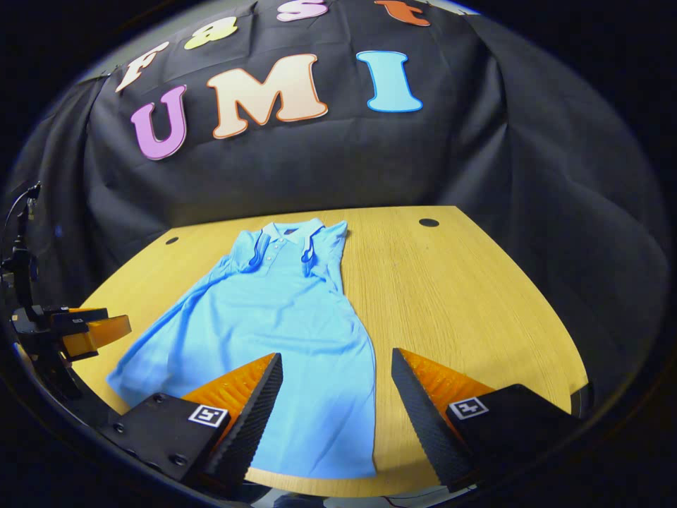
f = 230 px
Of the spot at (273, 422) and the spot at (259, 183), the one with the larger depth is the spot at (259, 183).
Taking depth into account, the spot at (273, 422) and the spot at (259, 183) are 678 mm apart.
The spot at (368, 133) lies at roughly 562 mm from the camera.
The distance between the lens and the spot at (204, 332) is 284 mm.
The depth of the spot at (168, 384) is 194 mm.
